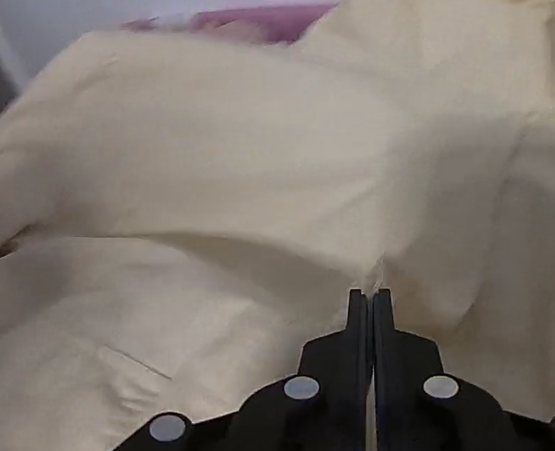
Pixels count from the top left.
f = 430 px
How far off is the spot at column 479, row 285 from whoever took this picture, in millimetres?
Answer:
Close to 177 millimetres.
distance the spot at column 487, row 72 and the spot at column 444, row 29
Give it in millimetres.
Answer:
Straight line: 43 millimetres.
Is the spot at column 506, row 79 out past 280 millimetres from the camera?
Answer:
no
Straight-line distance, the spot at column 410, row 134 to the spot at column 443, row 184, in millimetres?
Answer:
Around 41 millimetres, point to point.
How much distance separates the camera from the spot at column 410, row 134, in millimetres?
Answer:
About 239 millimetres from the camera.
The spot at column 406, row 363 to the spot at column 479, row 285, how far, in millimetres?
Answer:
About 111 millimetres apart.
